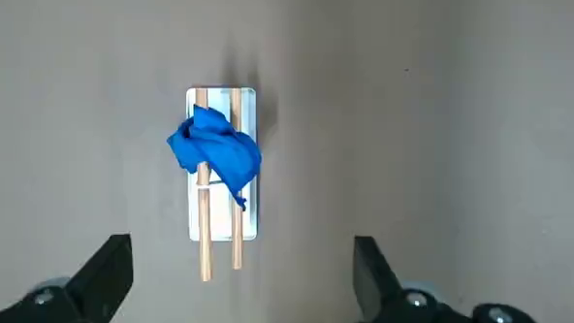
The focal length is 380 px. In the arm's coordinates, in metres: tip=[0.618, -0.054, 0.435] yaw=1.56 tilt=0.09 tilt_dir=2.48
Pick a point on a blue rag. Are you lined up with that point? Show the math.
Blue rag: at (215, 149)
Spot straight below the gripper: (249, 146)
Offset right in the image ≈ -0.039 m
Offset up in the image ≈ 0.000 m
Image right, in the arm's axes = (cos(yaw), sin(yaw)) = (cos(1.56), sin(1.56)) = (0.011, 1.000)
Image up, in the arm's axes = (-sin(yaw), cos(yaw)) = (-1.000, 0.011)
Move = offset right × image right + offset up × image up = -0.039 × (0.011, 1.000) + 0.000 × (-1.000, 0.011) = (0.000, -0.039) m
Goal = tip + move = (0.618, -0.054) + (0.000, -0.039) = (0.618, -0.093) m
Distance to move = √(0.000² + (-0.039)²) = 0.039 m
Lined up (within 0.02 m)? 0.039 ≥ 0.02, so no
